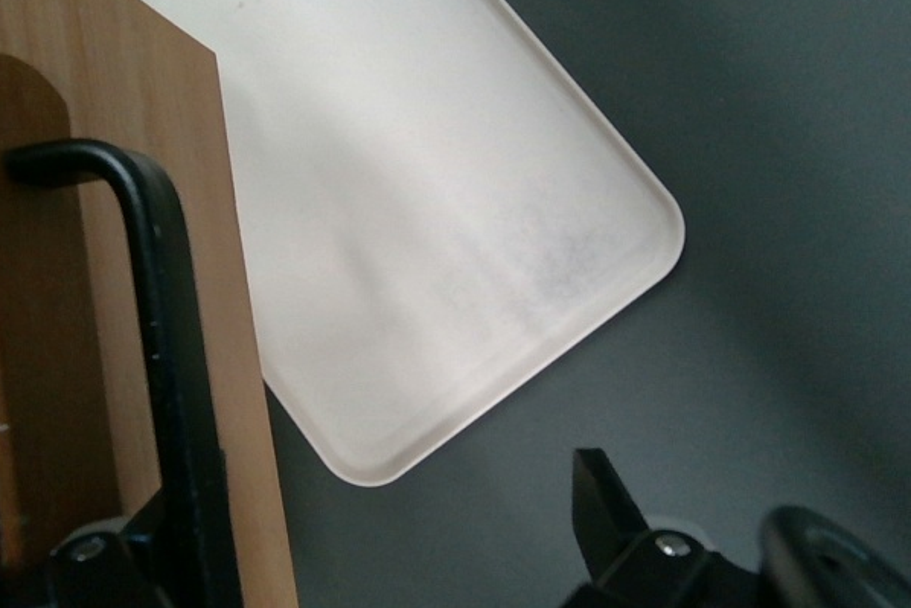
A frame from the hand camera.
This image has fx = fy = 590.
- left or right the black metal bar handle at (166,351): left
